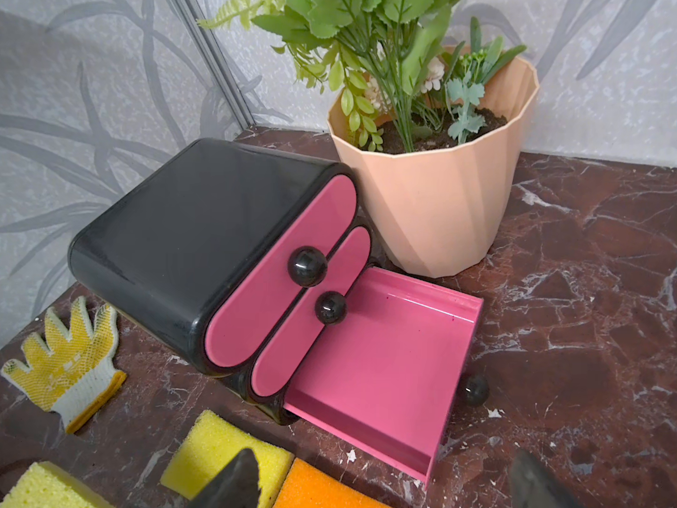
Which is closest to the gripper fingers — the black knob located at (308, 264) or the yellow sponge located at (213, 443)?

The black knob

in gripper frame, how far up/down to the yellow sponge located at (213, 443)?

19.2 cm down

